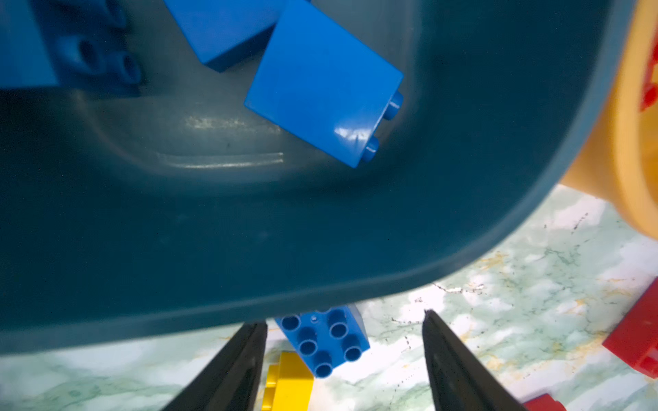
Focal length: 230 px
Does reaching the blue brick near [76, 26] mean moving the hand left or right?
Left.

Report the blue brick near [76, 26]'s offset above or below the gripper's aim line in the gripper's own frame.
Up by 9.7 centimetres.

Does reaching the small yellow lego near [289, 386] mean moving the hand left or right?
Left.

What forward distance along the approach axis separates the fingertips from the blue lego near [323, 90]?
Approximately 1.6 centimetres.

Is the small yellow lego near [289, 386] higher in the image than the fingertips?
No.

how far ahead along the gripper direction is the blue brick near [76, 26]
Approximately 1.7 centimetres.

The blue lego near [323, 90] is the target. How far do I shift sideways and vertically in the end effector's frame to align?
Left by 0.5 centimetres; up by 8.2 centimetres.

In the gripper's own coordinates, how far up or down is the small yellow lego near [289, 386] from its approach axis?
Down by 5.4 centimetres.

